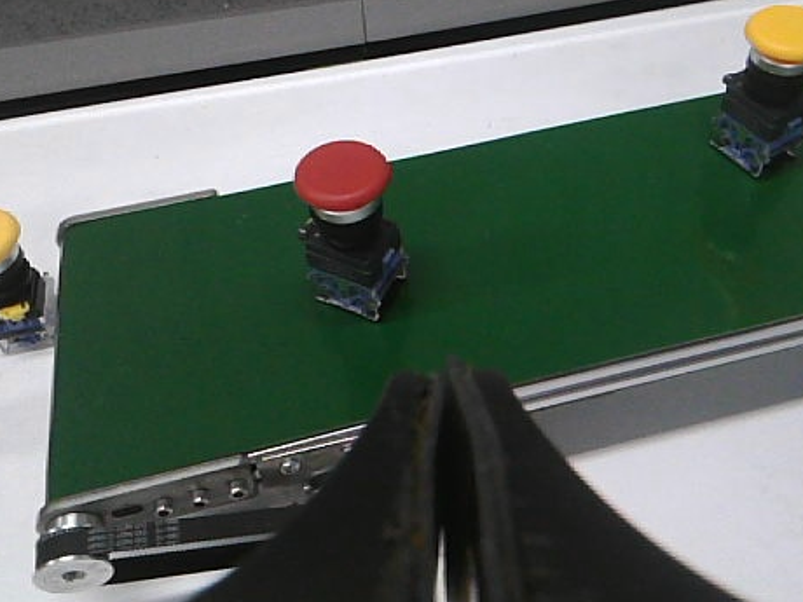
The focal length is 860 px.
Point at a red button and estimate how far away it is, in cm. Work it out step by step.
Location: (343, 175)
Edges: (295, 177), (390, 177)
Apparent span = 390 - 295 = 95 px
Real span ≈ 3.6 cm
Depth = focal length · real span / apparent span = 860 · 3.6 / 95 = 32.6 cm
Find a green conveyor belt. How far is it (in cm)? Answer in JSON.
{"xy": [583, 245], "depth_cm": 40.4}
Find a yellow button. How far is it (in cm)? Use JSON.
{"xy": [784, 34], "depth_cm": 39.0}
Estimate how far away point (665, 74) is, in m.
0.60
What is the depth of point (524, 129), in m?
0.57
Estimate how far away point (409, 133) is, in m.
0.57
